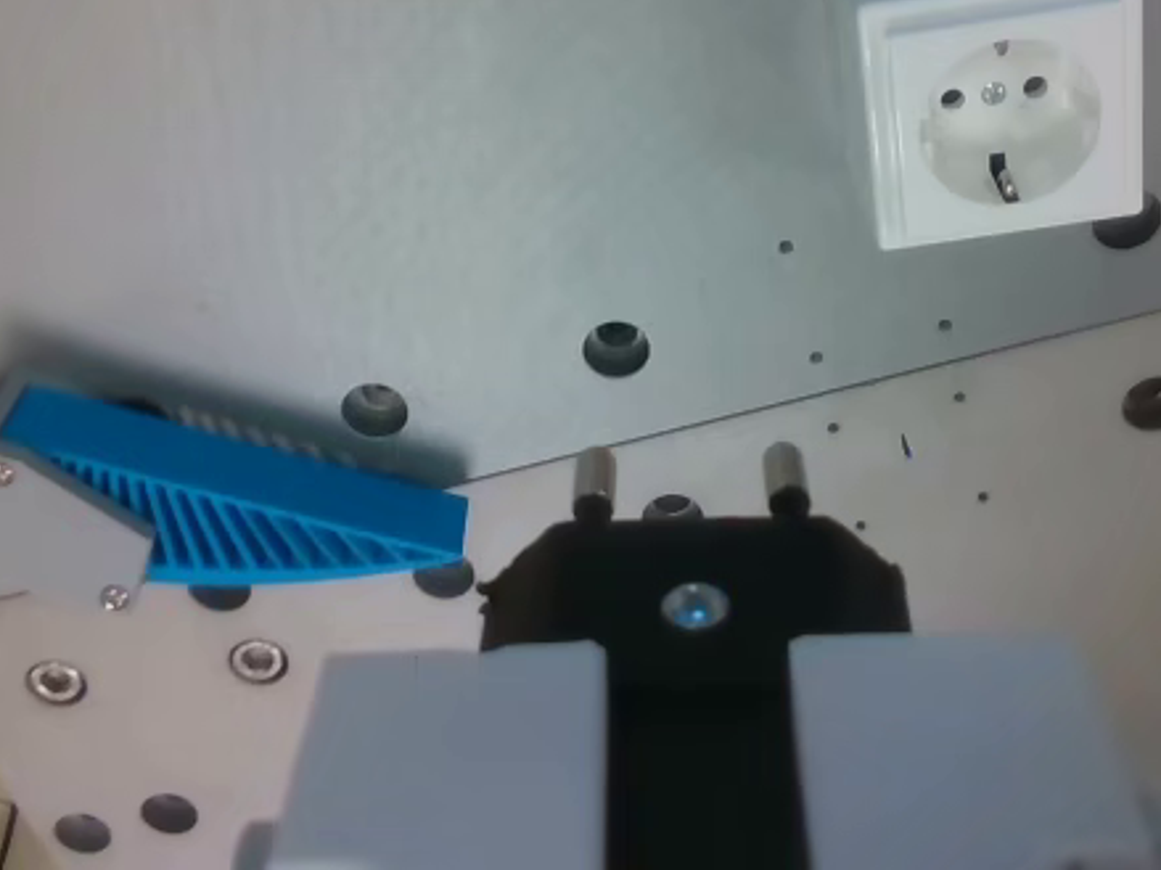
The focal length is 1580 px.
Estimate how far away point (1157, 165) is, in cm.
41.5
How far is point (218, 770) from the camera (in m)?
0.50
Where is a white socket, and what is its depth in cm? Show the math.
Pixel: (990, 30)
Opposite edges: (849, 95), (1137, 54)
Size in pixels = √((1137 − 849)² + (95 − 54)²) = 291 px
Real size ≈ 6.4 cm
Depth = focal length × real size / size in pixels = 1580 × 6.4 / 291 = 34.7 cm
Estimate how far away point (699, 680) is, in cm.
11.1
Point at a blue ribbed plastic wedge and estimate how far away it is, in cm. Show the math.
Pixel: (239, 511)
Opposite edges: (204, 586), (242, 443)
Size in pixels = √((242 − 204)² + (586 − 443)²) = 148 px
Real size ≈ 3.9 cm
Depth = focal length × real size / size in pixels = 1580 × 3.9 / 148 = 41.6 cm
